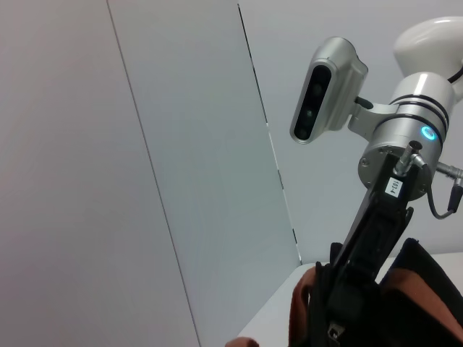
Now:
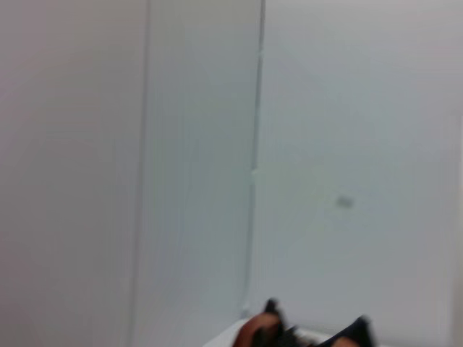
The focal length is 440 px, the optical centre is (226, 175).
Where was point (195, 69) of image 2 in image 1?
[177, 36]
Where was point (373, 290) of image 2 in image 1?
[423, 206]
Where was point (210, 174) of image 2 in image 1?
[225, 139]
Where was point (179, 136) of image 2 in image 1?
[181, 110]
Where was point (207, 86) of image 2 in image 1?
[195, 50]
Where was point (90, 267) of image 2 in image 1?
[132, 263]
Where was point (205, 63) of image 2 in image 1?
[186, 27]
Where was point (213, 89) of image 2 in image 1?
[202, 52]
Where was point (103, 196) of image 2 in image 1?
[123, 191]
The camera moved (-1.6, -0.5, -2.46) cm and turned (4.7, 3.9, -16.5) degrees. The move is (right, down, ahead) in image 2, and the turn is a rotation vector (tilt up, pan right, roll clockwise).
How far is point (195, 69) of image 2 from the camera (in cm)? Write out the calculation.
Match in image 1: (177, 36)
Lens distortion: small
With the camera's turn undone = (177, 36) rotated by (-4.7, -3.9, 16.5) degrees = (184, 61)
Parallax in x = 184 − 195 = -11 px
Pixels from centre = 184 − 226 = -42 px
Depth = (focal length × move right − pixels from centre × move ahead) ÷ parallax = (440 × (-1.6) − (-42) × (-2.46)) ÷ (-11) = (-704 − 103.32) ÷ (-11) = -807.32 ÷ (-11) = 73.4 cm
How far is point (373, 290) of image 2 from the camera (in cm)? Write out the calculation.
Match in image 1: (423, 206)
Lens distortion: small
With the camera's turn undone = (423, 206) rotated by (-4.7, -3.9, 16.5) degrees = (369, 291)
Parallax in x = 369 − 373 = -4 px, too small to triangulate
Depth ≈ 87.3 cm
